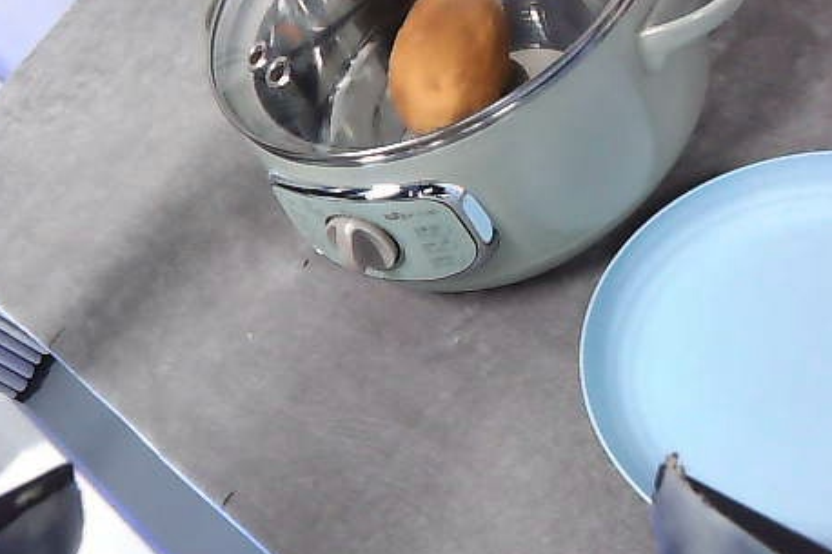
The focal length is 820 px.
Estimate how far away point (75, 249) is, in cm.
64.6
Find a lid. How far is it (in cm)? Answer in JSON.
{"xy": [322, 59], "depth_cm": 49.2}
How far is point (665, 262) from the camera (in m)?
0.414
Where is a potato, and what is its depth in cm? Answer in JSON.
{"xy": [451, 48], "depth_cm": 41.7}
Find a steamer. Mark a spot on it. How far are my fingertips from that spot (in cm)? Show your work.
Where the fingertips would meet: at (369, 485), depth: about 13.4 cm
Steamer: at (502, 168), depth: about 36.1 cm
Ahead = object depth - fingertip depth = 36.1 - 13.4 = 22.7 cm
Right of the fingertips: about 5.8 cm
Down from the fingertips: about -9.6 cm
Straight-line distance = sqrt(ahead^2 + right^2 + down^2) = sqrt(22.7^2 + 5.8^2 + (-9.6)^2) = 25.3 cm
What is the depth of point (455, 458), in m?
0.426
